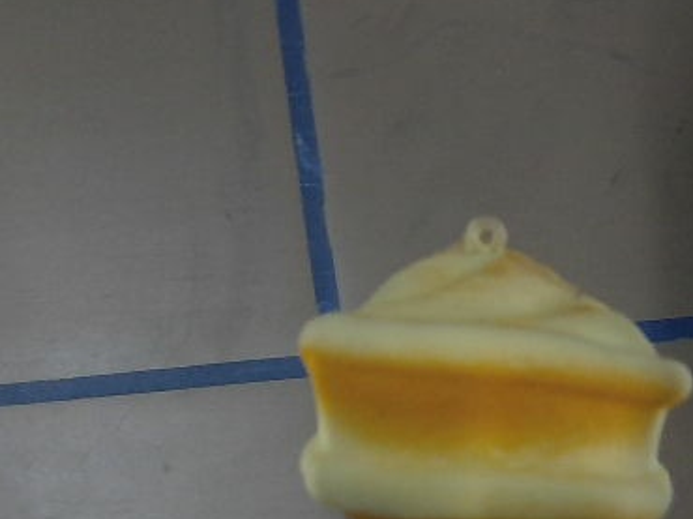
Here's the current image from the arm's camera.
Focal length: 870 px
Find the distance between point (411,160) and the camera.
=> 0.357 metres
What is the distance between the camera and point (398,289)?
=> 0.145 metres
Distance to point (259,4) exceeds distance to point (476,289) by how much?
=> 0.214 metres
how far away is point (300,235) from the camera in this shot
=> 0.366 metres
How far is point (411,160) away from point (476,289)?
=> 0.224 metres
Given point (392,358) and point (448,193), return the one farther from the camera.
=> point (448,193)
